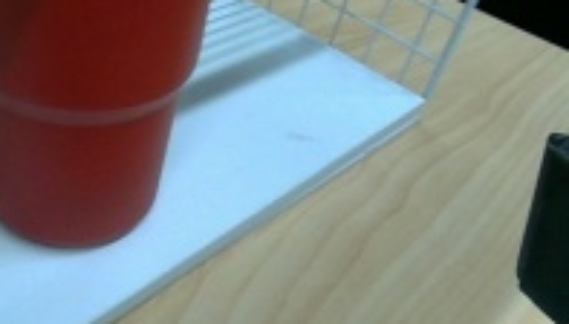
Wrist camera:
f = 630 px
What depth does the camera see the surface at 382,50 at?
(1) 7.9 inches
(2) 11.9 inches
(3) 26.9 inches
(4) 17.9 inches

4

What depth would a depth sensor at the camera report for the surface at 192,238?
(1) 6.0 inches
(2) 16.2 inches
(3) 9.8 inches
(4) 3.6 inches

3

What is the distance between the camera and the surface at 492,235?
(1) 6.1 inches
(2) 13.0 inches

2

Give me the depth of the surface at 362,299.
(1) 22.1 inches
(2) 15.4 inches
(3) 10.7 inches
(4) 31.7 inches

3

